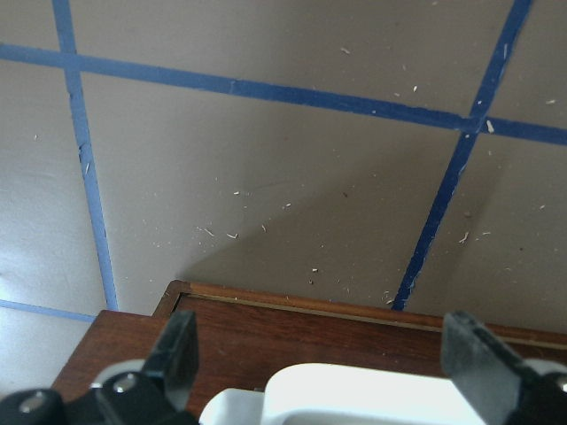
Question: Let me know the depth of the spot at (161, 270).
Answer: 13.2 inches

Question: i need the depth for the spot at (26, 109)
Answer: 10.5 inches

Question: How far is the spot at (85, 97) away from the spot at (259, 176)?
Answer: 4.7 inches

